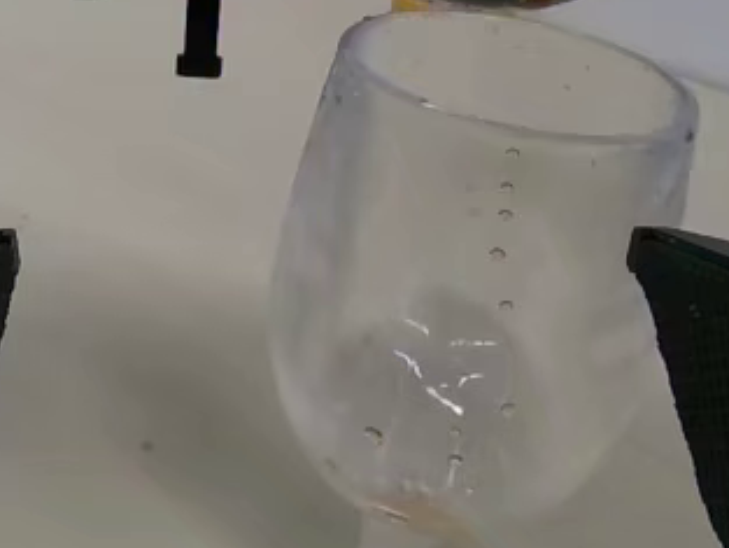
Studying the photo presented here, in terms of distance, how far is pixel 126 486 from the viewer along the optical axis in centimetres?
30.4

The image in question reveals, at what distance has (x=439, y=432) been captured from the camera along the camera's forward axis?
0.17m

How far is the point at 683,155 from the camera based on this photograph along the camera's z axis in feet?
0.52

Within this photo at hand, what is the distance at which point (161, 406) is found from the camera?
1.098 ft

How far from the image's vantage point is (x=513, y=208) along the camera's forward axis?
0.15 metres

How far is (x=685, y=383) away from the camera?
0.10 m

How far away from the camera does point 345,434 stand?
0.18 meters

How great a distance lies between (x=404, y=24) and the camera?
0.16 m
